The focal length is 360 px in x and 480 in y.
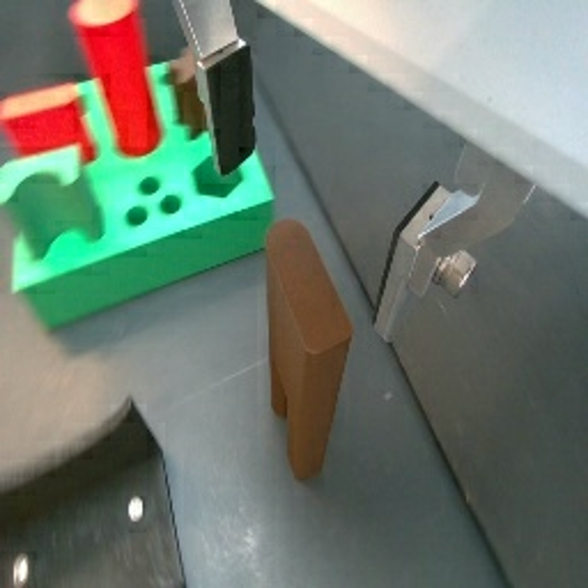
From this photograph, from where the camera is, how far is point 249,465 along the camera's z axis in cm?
28.2

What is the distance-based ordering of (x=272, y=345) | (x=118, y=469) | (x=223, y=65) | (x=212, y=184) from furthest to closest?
(x=212, y=184), (x=118, y=469), (x=272, y=345), (x=223, y=65)

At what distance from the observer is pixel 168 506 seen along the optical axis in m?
0.262

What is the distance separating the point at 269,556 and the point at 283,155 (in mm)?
338

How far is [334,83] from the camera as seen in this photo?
1.349 ft

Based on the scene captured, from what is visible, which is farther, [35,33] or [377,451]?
[35,33]

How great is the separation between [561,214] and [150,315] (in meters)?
0.340

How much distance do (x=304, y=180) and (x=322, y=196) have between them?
0.133 feet

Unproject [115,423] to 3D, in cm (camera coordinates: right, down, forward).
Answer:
(-10.9, 6.2, 22.7)

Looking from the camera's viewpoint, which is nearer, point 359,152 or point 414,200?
point 414,200

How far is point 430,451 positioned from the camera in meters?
0.288

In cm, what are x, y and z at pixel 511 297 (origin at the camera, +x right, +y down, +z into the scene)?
(16.4, 0.2, 26.0)

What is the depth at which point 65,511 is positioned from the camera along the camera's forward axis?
0.846 feet

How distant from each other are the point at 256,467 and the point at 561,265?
24.5cm

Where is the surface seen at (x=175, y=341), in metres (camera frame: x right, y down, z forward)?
(-0.103, 0.033, 0.331)

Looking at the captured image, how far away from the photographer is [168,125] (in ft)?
1.296

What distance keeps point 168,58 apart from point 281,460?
1.503 feet

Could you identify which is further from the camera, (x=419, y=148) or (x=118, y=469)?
(x=419, y=148)

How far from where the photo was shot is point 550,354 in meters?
0.240

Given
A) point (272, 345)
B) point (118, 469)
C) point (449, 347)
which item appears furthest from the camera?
point (449, 347)

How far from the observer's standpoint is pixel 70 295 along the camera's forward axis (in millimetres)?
320

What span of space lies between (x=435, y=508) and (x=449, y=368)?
0.265ft

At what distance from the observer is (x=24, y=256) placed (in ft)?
1.012
